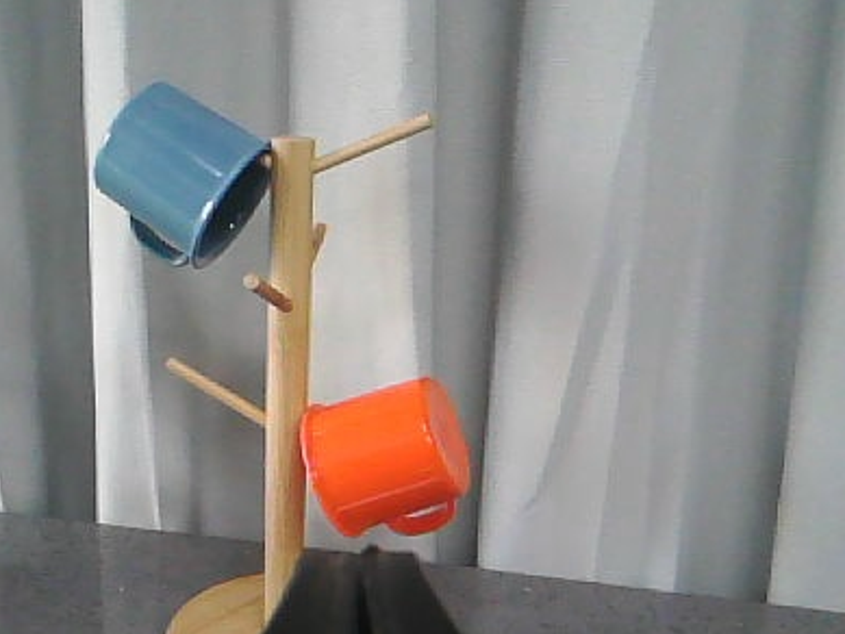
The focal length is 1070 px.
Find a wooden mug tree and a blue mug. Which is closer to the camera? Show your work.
Wooden mug tree: pixel (222, 619), depth ≈ 62.5 cm
Blue mug: pixel (190, 174), depth ≈ 51.8 cm
Depths: 51.8 < 62.5
Answer: blue mug
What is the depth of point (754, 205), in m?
0.623
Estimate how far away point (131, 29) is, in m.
0.646
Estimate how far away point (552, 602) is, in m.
0.676
